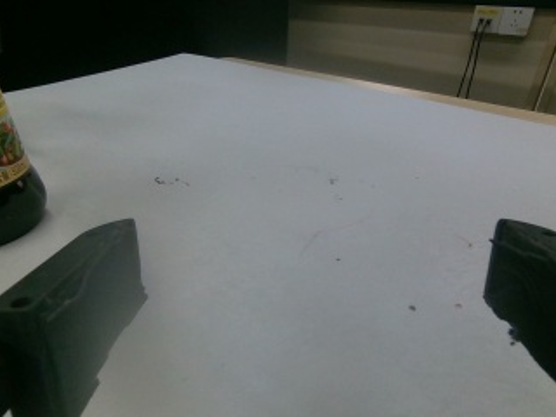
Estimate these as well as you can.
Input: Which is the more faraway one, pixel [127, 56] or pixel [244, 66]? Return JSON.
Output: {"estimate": "pixel [127, 56]"}
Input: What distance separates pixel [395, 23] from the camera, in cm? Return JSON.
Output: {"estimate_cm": 143.4}
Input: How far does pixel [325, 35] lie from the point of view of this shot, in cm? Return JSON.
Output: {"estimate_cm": 161.8}
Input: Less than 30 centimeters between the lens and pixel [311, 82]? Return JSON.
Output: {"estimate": false}
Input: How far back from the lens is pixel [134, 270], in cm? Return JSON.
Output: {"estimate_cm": 8.5}
